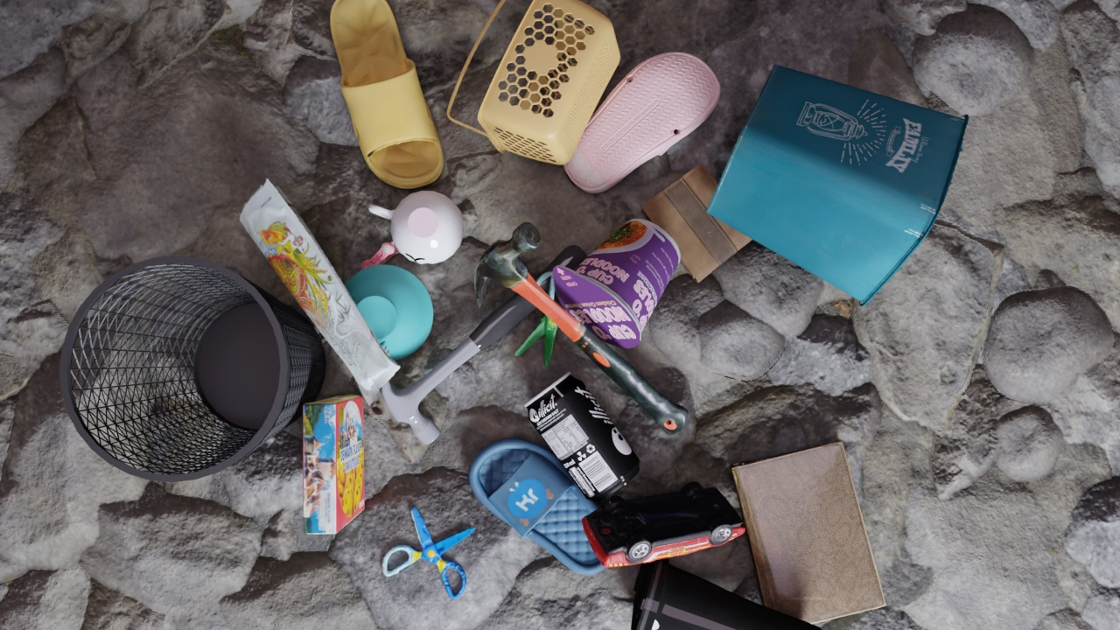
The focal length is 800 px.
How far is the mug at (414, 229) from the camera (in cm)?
98.8
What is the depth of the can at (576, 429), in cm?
97.5
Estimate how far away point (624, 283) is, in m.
0.905
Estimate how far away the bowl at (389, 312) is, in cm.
98.6
